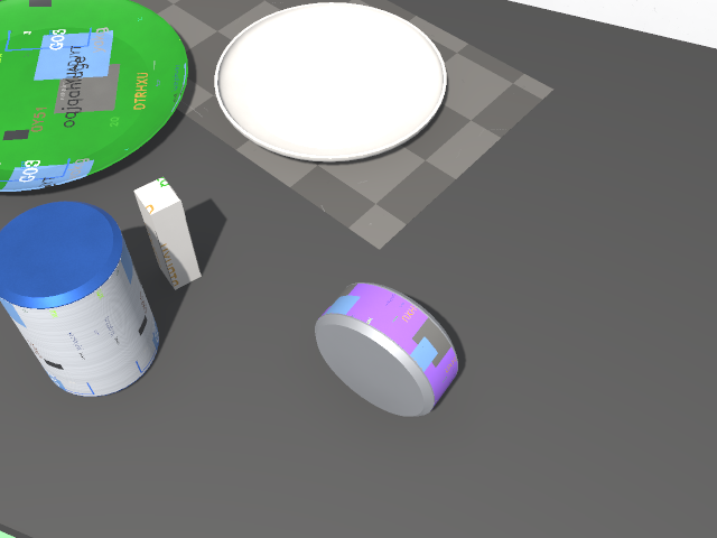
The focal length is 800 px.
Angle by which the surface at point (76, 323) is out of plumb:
0°
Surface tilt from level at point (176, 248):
90°
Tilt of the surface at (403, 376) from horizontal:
89°
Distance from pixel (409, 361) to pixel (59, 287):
19.0cm
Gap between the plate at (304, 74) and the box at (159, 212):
10.5cm
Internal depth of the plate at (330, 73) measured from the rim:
1.4cm
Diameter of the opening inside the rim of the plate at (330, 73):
18.6cm
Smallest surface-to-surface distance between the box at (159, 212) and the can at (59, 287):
2.5cm
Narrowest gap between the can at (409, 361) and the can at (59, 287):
10.5cm
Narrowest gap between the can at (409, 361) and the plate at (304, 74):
14.6cm
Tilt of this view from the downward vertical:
36°
